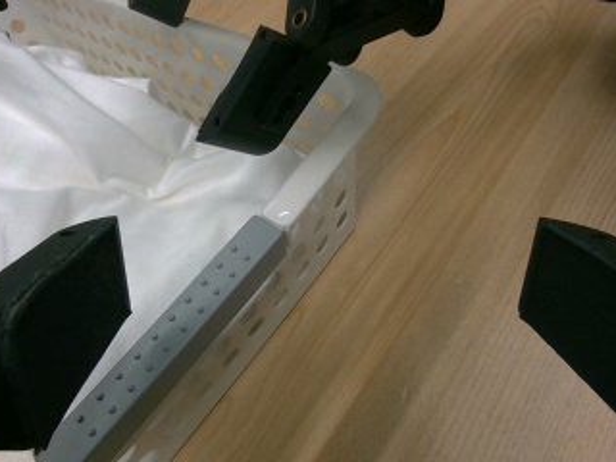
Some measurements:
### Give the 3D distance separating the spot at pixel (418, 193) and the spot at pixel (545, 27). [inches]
6.3 in

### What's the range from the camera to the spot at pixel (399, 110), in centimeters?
25.3 cm

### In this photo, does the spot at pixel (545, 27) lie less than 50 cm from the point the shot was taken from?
yes

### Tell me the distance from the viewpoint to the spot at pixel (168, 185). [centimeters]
19.0 cm

